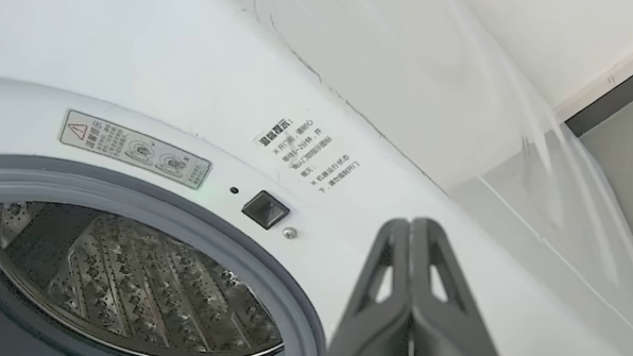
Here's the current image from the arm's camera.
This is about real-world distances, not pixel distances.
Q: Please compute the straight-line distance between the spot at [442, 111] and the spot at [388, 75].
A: 2.4 in
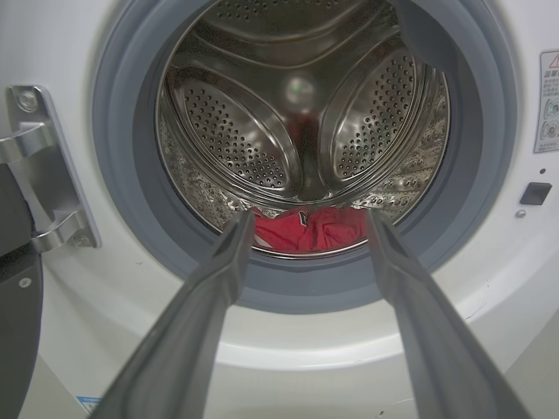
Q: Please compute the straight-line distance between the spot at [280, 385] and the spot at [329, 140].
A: 18.4 in
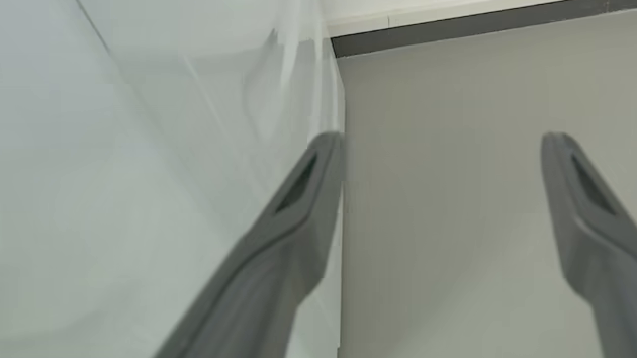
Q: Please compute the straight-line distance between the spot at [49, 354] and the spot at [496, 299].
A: 16.0 in
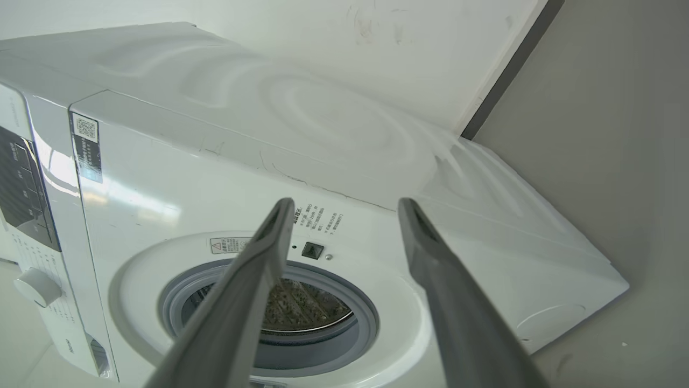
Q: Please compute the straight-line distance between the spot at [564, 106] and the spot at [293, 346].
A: 31.8 in
